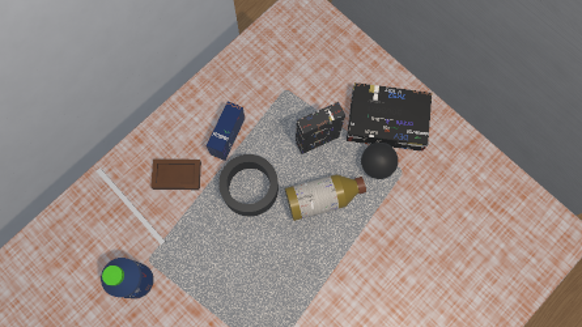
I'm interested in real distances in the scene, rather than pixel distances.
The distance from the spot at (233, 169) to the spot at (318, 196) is 16.0cm.
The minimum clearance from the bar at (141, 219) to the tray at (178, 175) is 4.4cm.
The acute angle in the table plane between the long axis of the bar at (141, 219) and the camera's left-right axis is 47°.
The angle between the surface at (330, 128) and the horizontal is 89°.
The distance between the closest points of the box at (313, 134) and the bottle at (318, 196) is 6.0cm.
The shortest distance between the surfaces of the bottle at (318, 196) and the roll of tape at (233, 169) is 1.2cm.
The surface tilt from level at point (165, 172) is 2°.
